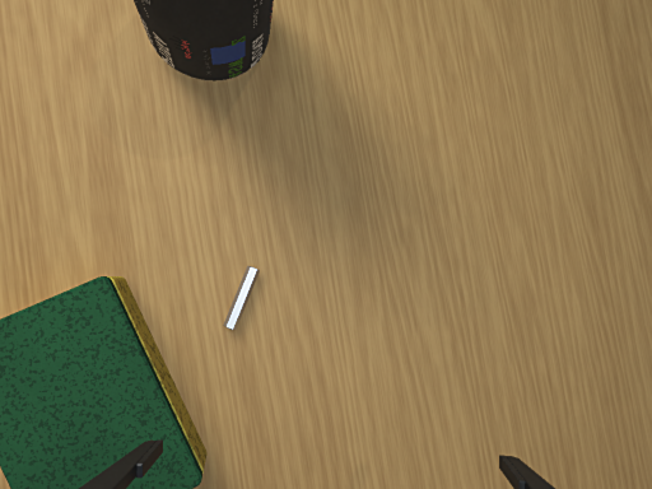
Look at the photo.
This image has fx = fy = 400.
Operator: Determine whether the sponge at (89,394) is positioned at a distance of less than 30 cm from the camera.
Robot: Yep.
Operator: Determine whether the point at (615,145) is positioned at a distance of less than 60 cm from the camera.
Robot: Yep.
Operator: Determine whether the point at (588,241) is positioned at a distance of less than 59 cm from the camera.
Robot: Yep.
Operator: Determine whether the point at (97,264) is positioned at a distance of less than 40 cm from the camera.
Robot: Yep.
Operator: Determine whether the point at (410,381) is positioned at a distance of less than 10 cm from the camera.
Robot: Nope.
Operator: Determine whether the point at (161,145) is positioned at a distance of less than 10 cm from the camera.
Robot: Nope.
